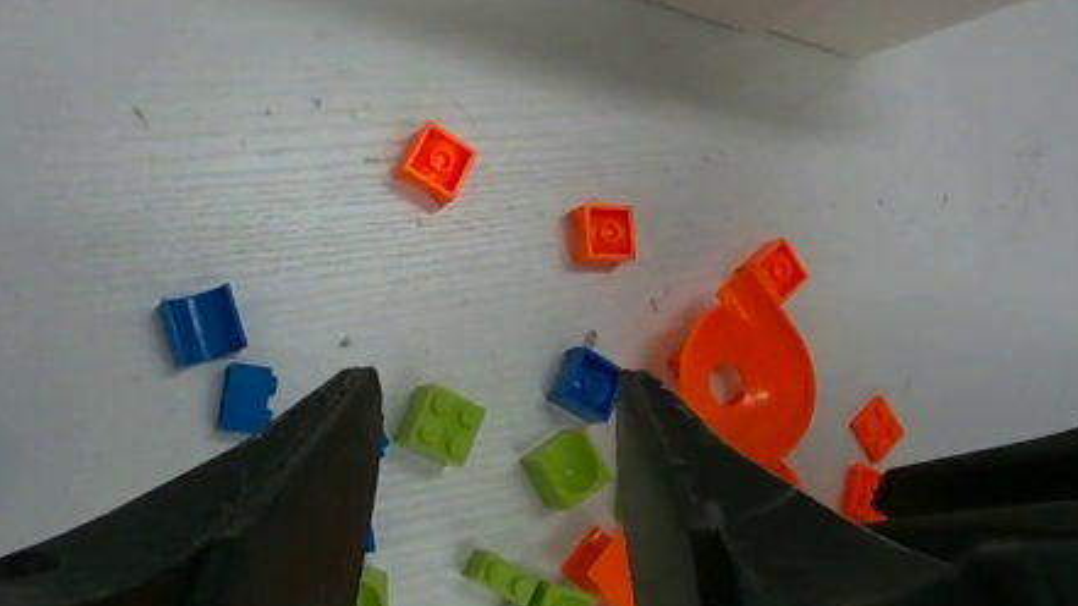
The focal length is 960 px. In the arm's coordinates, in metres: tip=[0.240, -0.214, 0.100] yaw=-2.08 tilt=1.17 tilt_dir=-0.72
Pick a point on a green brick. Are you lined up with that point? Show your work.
Green brick: pixel (441, 423)
Going straight down, the gripper lands at: (349, 434)
Error right in the image ≈ 0.020 m
Error up in the image ≈ 0.002 m
Image right, in the arm's axes = (cos(yaw), sin(yaw)) = (cos(-2.08), sin(-2.08)) = (-0.487, -0.873)
Image up, in the arm's axes = (-sin(yaw), cos(yaw)) = (0.873, -0.487)
Move = error right × image right + error up × image up = 0.020 × (-0.487, -0.873) + 0.002 × (0.873, -0.487) = (-0.008, -0.018) m
Target = tip + move = (0.240, -0.214) + (-0.008, -0.018) = (0.232, -0.232) m
Length of the move = √((-0.008)² + (-0.018)²) = 0.01970 m
Lined up (within 0.02 m)? 0.01970 < 0.02, so yes
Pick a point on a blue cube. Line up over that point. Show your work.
Blue cube: pixel (587, 379)
Going straight down, the gripper lands at: (349, 434)
Error right in the image ≈ 0.062 m
Error up in the image ≈ 0.015 m
Image right, in the arm's axes = (cos(yaw), sin(yaw)) = (cos(-2.08), sin(-2.08)) = (-0.487, -0.873)
Image up, in the arm's axes = (-sin(yaw), cos(yaw)) = (0.873, -0.487)
Move = error right × image right + error up × image up = 0.062 × (-0.487, -0.873) + 0.015 × (0.873, -0.487) = (-0.017, -0.061) m
Target = tip + move = (0.240, -0.214) + (-0.017, -0.061) = (0.223, -0.275) m
Length of the move = √((-0.017)² + (-0.061)²) = 0.063 m
Lined up before moving (within 0.02 m)? 0.063 ≥ 0.02, so no
